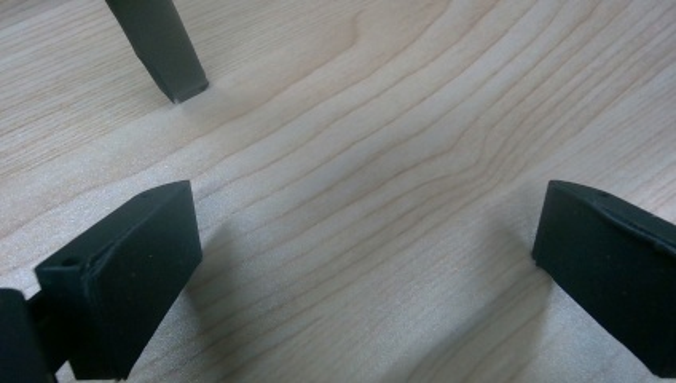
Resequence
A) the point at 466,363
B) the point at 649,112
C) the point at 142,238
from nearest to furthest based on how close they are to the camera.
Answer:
the point at 142,238
the point at 466,363
the point at 649,112

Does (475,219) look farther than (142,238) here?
Yes

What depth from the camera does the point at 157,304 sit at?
0.073m

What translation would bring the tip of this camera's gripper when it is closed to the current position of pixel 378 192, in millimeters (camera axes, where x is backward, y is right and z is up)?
(-6, 4, 2)

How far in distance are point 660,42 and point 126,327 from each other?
22.0cm

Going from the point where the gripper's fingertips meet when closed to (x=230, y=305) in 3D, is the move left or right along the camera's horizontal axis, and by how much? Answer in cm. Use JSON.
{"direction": "left", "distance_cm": 4.2}

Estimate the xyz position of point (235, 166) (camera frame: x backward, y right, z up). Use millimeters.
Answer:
(-122, -36, 9)

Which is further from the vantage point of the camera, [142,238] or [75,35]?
[75,35]

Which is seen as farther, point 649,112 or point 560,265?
point 649,112

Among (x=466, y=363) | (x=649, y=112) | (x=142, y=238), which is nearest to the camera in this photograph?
(x=142, y=238)

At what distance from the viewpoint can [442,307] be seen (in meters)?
0.102

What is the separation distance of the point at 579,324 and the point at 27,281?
0.542 feet

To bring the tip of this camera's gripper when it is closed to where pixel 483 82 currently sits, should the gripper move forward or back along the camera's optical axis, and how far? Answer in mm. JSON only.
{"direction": "forward", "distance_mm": 28}

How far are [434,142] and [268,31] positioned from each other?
0.286ft

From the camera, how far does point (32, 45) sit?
14.5 cm

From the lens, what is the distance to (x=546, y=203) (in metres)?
0.087

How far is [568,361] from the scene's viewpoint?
96 mm

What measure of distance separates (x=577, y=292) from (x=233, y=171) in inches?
4.13

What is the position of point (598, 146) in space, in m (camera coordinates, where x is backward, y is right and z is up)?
(-0.127, 0.096, 0.017)

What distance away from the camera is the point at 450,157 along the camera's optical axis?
124 millimetres

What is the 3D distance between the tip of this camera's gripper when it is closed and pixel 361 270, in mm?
23

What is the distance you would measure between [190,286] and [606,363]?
4.79 inches

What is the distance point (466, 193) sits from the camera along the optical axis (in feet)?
0.387

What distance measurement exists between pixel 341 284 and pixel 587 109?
118 mm

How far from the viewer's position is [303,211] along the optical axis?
0.115 m

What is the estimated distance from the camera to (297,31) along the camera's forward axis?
5.93 inches

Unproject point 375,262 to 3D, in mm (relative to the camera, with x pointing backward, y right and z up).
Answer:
(-108, 12, -22)
